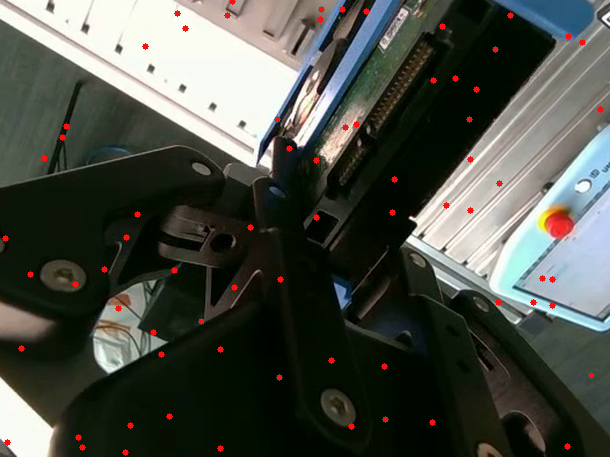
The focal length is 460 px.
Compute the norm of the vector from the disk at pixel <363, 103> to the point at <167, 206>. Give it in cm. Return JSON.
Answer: {"result_cm": 5.9}
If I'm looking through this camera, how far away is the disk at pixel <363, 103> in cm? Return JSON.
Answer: {"result_cm": 12.4}
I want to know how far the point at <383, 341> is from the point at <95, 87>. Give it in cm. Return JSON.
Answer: {"result_cm": 146.8}
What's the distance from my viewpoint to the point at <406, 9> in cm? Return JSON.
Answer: {"result_cm": 12.1}
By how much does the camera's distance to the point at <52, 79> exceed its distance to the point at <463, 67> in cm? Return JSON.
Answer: {"result_cm": 122.4}
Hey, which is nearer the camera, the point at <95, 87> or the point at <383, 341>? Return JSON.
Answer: {"result": "point at <383, 341>"}
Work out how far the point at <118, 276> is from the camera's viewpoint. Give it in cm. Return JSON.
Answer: {"result_cm": 9.8}
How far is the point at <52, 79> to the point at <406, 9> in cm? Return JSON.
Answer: {"result_cm": 148.9}
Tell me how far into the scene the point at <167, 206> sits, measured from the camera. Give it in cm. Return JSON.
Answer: {"result_cm": 10.2}
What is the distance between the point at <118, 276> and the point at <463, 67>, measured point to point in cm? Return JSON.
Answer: {"result_cm": 9.0}
